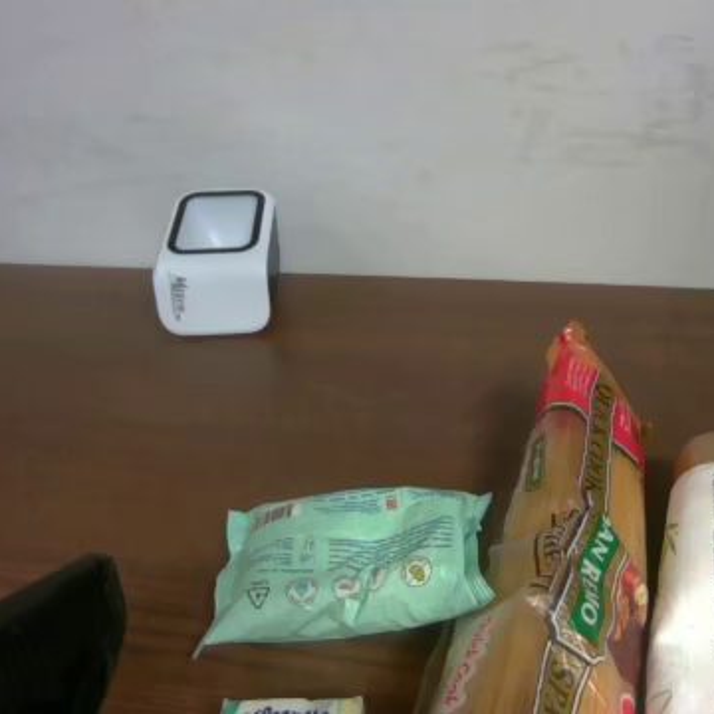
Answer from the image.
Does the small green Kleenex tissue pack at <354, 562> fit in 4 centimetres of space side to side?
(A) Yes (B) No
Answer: B
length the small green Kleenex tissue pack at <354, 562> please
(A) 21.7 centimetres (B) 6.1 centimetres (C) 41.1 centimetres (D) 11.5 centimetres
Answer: D
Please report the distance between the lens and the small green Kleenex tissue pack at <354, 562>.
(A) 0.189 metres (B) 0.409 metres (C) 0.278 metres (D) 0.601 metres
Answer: C
